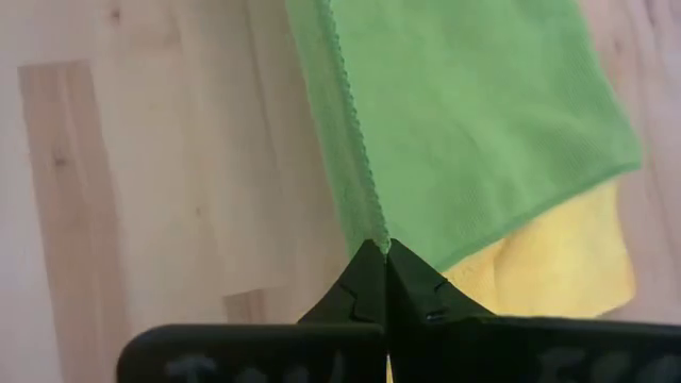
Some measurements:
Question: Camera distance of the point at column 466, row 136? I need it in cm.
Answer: About 22.1 cm.

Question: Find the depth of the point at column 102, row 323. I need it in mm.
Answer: About 191 mm.

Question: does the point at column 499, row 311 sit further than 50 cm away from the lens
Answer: No.

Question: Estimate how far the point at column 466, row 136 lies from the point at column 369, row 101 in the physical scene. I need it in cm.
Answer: About 6.6 cm.

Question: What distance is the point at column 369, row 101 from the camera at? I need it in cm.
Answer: About 21.3 cm.

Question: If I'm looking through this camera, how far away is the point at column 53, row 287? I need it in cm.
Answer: About 18.7 cm.

